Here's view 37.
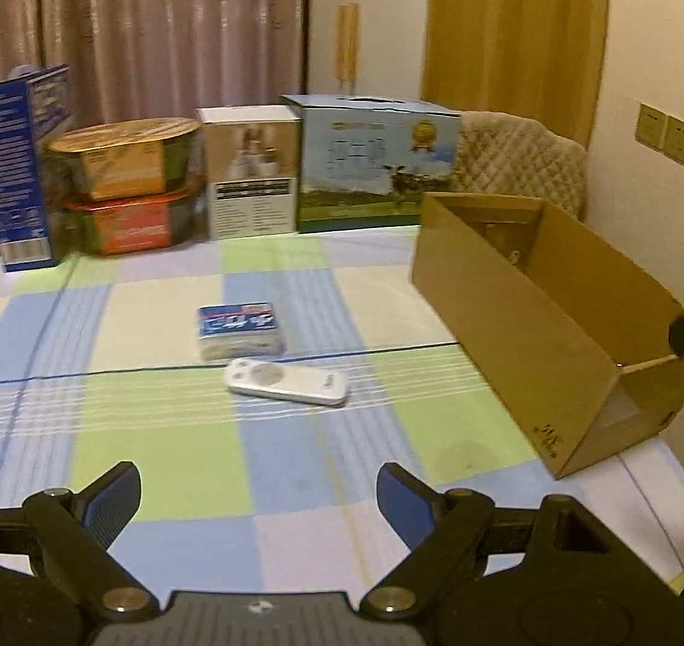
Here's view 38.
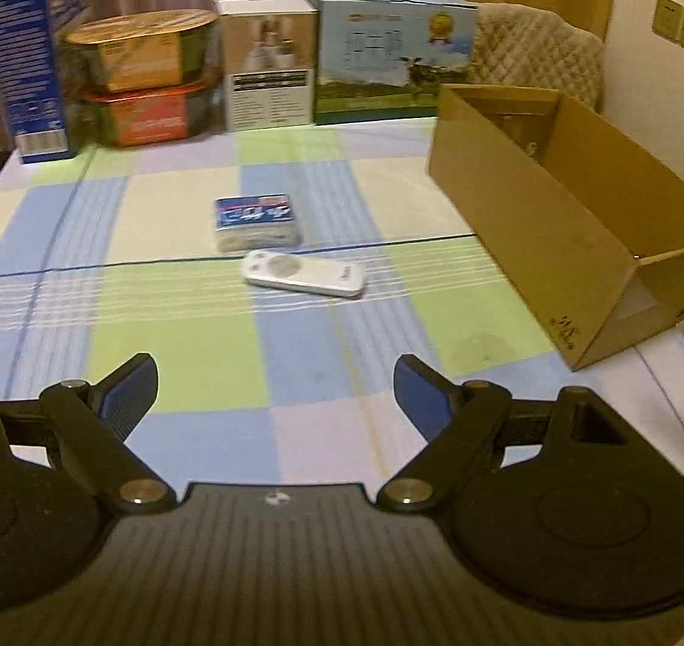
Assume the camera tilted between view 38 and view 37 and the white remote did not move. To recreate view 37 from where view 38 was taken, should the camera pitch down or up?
up
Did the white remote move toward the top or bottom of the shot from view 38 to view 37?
bottom
